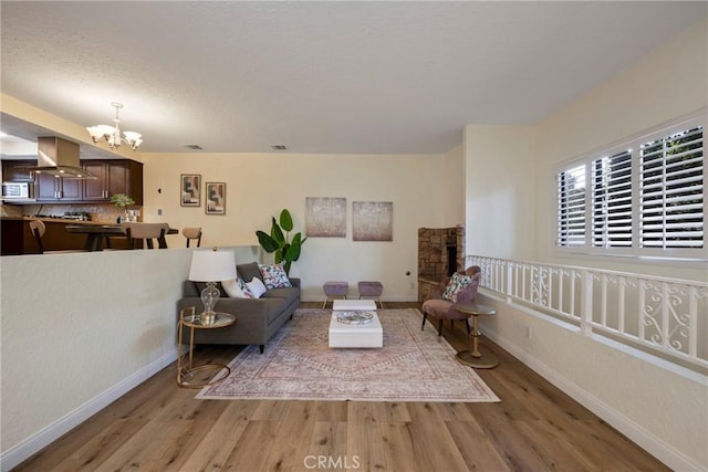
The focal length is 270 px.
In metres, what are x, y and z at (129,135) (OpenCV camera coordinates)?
(-2.96, -1.33, 3.52)

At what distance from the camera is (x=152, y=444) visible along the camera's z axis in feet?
5.31

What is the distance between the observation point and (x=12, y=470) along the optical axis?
1421 mm

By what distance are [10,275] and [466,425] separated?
9.45 ft

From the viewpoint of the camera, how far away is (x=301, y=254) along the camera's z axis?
5363mm

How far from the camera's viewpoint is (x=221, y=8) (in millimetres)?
1901

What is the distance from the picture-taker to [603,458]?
1.55 meters

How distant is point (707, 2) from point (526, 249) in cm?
280

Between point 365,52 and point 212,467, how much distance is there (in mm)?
3152

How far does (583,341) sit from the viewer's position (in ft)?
6.87

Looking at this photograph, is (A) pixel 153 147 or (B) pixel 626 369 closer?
(B) pixel 626 369

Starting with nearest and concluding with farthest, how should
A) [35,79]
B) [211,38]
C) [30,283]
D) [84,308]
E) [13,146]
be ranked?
[30,283] < [84,308] < [211,38] < [35,79] < [13,146]

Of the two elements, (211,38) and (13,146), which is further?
(13,146)

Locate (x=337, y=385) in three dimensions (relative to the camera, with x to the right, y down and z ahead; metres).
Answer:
(-0.14, 1.28, 2.28)

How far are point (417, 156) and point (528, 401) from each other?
173 inches

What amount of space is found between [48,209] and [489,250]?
8.45 metres

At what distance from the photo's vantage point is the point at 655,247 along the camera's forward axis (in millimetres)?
2441

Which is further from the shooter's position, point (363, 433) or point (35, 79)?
point (35, 79)

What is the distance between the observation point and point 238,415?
1.90m

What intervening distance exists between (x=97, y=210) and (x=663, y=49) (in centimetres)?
857

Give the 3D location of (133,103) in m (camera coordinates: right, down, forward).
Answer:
(-2.73, -1.64, 3.29)

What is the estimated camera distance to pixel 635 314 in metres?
2.58

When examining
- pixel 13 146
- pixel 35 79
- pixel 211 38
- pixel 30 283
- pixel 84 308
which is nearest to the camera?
pixel 30 283
